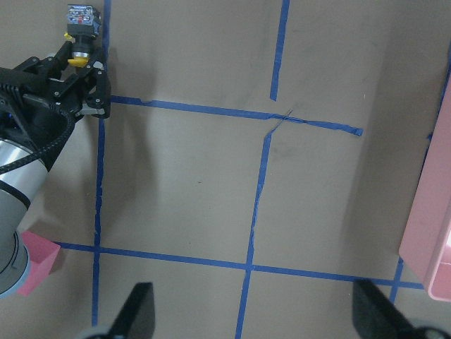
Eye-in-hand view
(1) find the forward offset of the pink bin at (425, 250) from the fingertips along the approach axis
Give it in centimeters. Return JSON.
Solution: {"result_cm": 26.6}
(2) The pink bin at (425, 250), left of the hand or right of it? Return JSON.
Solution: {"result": "right"}
